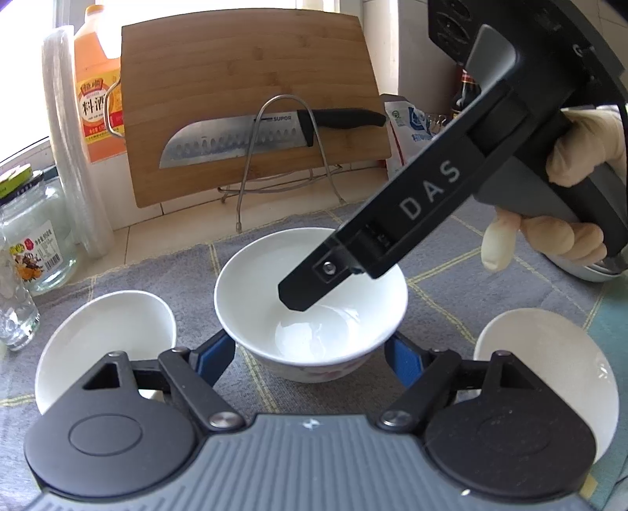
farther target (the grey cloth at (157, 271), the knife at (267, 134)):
The knife
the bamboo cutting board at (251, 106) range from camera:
0.309 m
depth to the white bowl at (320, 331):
0.167 m
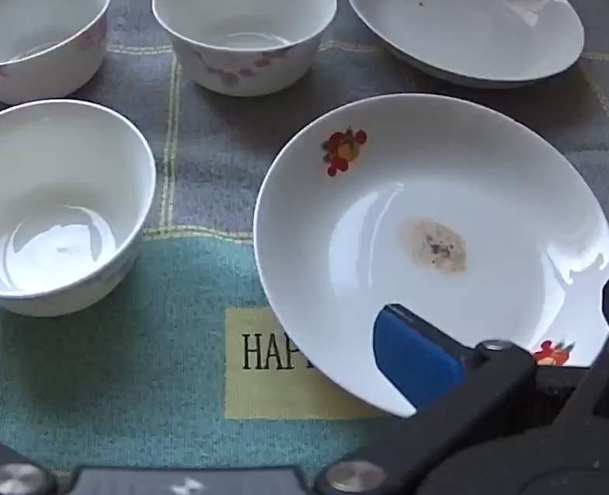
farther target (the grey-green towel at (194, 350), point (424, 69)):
Point (424, 69)
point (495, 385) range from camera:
0.087 m
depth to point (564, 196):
0.302 m
